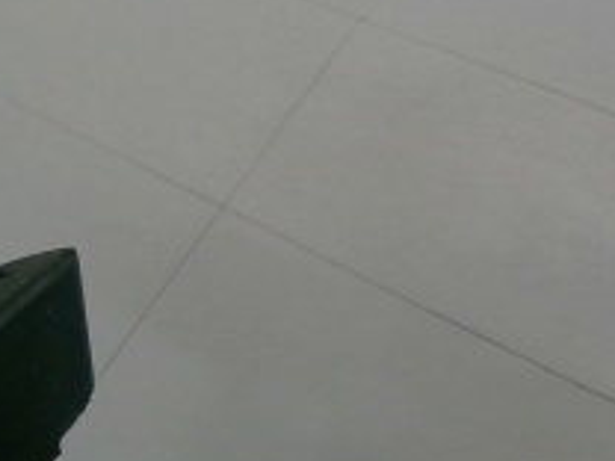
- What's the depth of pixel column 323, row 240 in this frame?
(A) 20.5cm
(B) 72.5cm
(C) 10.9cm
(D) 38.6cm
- A
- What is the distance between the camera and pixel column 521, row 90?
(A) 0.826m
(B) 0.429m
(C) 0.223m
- C
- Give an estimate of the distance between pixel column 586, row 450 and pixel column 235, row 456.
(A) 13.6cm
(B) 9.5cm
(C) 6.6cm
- B
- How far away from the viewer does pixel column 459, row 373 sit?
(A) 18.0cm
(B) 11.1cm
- A
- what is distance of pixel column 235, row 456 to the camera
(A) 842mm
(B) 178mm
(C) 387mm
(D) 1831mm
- B
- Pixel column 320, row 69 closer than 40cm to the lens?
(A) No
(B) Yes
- B
